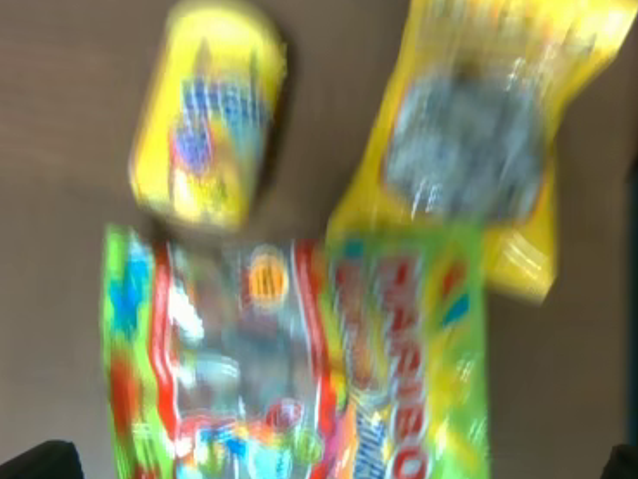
Prompt: Which image direction, left or right, takes a centred tool toward the yellow snack packet at <517, 25>?
Options: right | left
Response: right

Prompt: For someone standing behind the camera and facing the same way, is the yellow snack packet at <517, 25> to their left or right of the green packet at <294, 351>?
Options: left | right
Response: right

